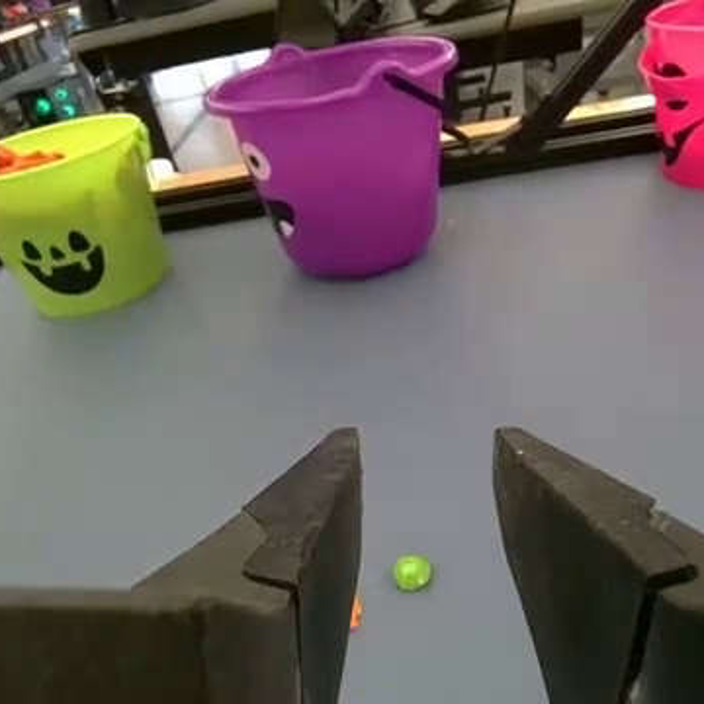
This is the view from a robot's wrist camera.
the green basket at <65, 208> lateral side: left
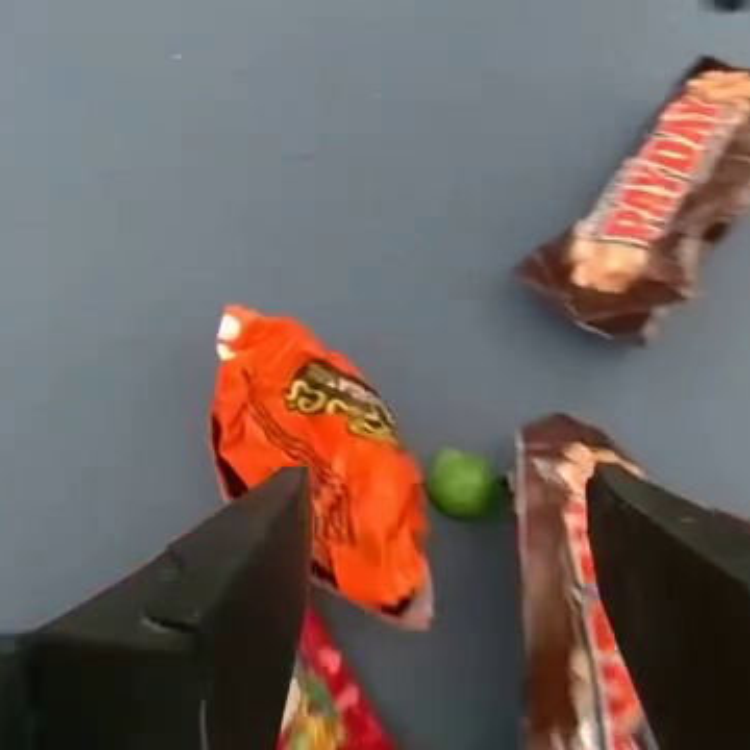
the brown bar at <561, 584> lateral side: right
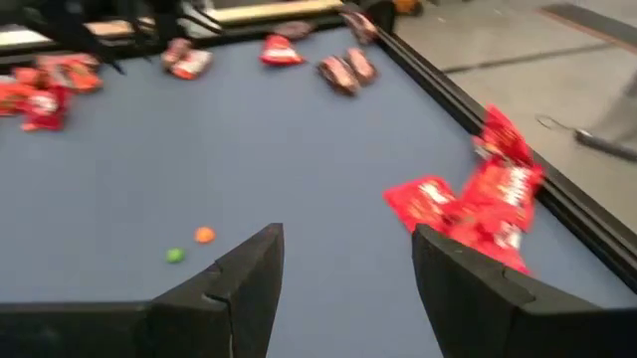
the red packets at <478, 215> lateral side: right
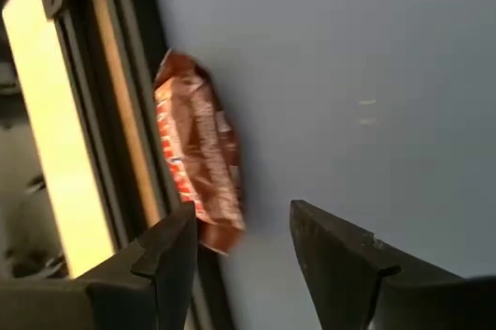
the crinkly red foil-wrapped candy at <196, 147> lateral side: left
